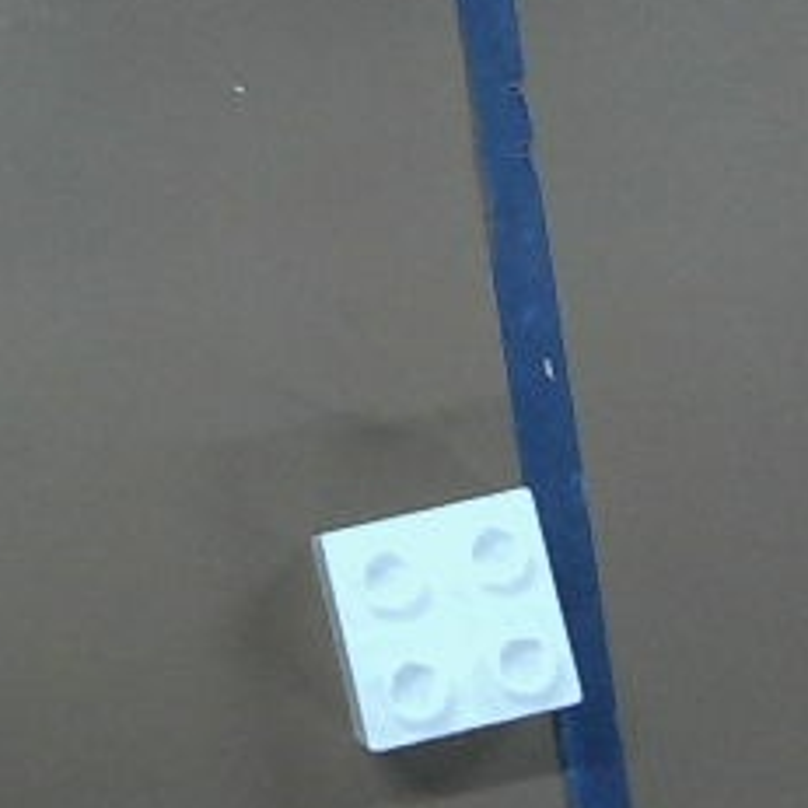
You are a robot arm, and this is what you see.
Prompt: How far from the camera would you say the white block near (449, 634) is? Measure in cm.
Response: 23 cm, roughly.

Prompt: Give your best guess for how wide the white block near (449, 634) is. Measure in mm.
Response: About 32 mm, judging by the image.

